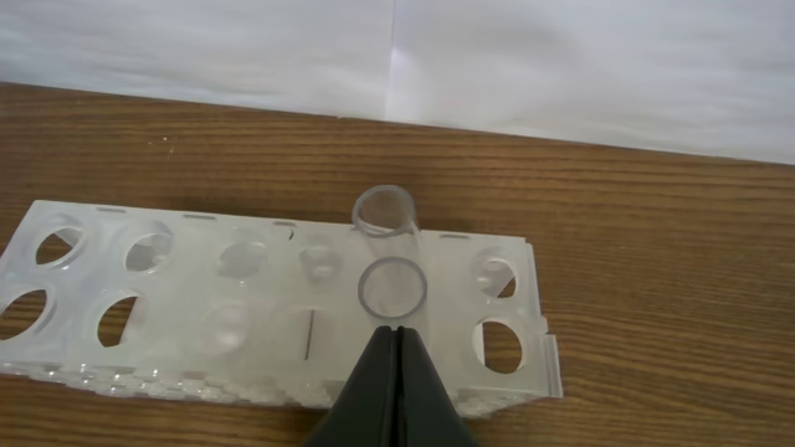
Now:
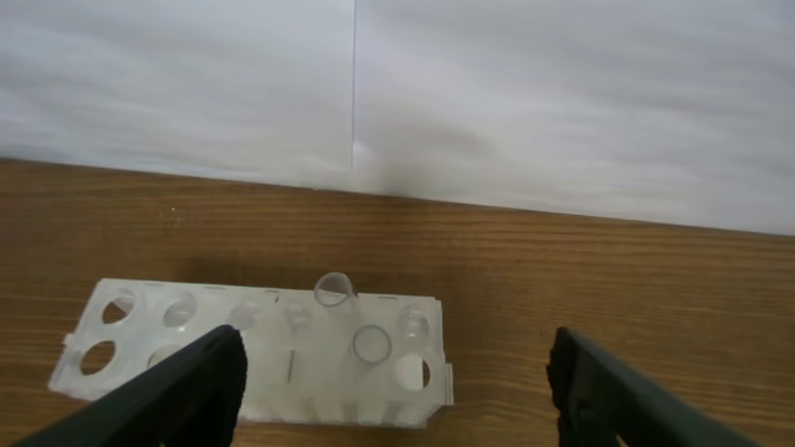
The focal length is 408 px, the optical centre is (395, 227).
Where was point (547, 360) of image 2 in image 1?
[642, 328]
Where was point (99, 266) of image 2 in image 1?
hidden
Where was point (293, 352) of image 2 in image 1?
[314, 312]
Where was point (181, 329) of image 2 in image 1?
[150, 275]
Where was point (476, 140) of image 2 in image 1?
[553, 42]
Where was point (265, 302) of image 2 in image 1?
[276, 238]
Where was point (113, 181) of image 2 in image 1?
[92, 107]
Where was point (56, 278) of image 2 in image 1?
[18, 220]
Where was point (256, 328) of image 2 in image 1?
[259, 278]
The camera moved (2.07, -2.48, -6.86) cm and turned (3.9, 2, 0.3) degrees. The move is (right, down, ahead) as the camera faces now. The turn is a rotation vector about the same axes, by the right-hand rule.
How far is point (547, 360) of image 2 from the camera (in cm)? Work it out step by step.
In image 1: (642, 328)
Lens distortion: small
Corrected for the turn = (642, 328) rotated by (-3.9, -2, -0.3) degrees = (628, 354)
Shift in x = 628 - 547 = 81 px
Pixels from centre = 628 - 395 = 233 px
Depth = (focal length × move right - pixels from centre × move ahead) / shift = (408 × 2.07 - 233 × (-6.86)) / 81 = (844.56 - (-1598.38)) / 81 = 2442.94 / 81 = 30.2 cm
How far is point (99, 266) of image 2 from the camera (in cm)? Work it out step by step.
In image 1: hidden, so can't triangulate
Depth ≈ 30.6 cm
